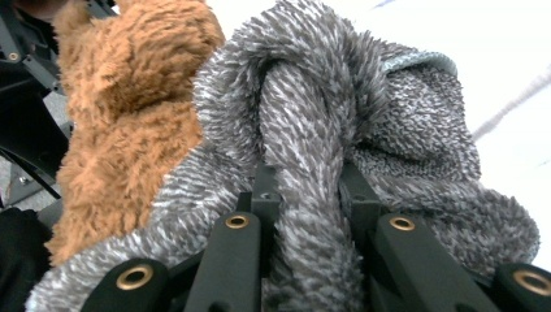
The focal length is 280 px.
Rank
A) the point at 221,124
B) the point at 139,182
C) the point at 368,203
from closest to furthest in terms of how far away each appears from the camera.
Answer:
the point at 368,203 → the point at 221,124 → the point at 139,182

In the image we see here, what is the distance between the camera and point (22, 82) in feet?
1.175

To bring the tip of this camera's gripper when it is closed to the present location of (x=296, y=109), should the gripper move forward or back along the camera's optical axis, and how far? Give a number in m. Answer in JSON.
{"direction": "back", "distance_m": 0.028}

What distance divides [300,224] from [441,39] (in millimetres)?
296

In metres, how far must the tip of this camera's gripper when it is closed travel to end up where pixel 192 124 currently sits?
0.092

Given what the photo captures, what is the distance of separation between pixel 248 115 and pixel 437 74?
2.94 inches

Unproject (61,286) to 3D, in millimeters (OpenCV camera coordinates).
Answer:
(-60, 37, 78)

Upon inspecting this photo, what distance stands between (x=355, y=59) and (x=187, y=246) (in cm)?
7.6

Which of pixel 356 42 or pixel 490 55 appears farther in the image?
pixel 490 55

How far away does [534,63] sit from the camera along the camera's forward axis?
0.246 meters

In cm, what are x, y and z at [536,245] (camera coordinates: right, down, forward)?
(8.2, 2.8, 8.9)

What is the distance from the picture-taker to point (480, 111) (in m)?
0.234

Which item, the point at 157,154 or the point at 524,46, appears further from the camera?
the point at 524,46

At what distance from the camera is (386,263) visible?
0.062 m

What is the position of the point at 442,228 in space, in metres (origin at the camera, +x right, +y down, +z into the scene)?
(0.053, 0.023, 0.090)

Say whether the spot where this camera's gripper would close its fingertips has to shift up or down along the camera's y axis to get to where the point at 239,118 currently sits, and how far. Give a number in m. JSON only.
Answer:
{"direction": "up", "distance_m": 0.019}

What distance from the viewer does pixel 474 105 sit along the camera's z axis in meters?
0.237

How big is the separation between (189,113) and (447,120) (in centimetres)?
14.1

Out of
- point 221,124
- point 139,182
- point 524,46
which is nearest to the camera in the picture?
point 221,124

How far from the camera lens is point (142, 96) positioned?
0.178m

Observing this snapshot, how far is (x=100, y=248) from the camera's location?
0.279 feet

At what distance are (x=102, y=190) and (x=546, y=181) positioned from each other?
0.290 metres

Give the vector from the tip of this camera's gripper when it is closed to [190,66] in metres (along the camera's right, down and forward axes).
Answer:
(-0.062, -0.063, 0.066)

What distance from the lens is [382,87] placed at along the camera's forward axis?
8.8cm

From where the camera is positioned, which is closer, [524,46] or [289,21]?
[289,21]

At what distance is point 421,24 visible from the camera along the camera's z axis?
0.299 metres

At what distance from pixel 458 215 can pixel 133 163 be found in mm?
164
